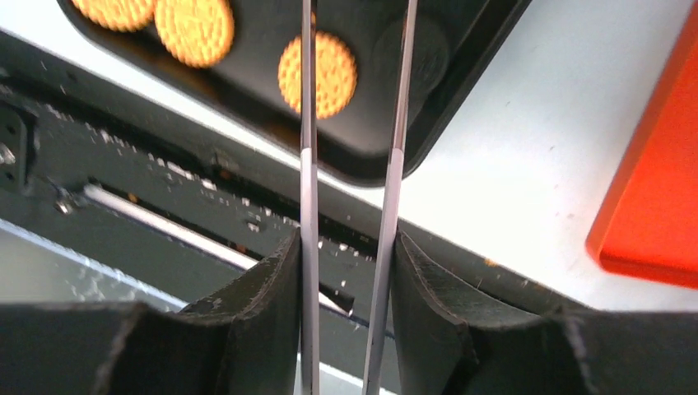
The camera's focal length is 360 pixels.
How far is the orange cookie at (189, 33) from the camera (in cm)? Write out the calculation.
Real span ≈ 4.7 cm
Opposite edges: (158, 33), (233, 33)
Span in pixels = 233 − 158 = 75 px
Depth = focal length × real span / span in pixels = 360 × 4.7 / 75 = 22.6 cm
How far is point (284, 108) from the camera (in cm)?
23.4
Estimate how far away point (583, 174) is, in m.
0.23
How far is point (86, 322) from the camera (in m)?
0.03
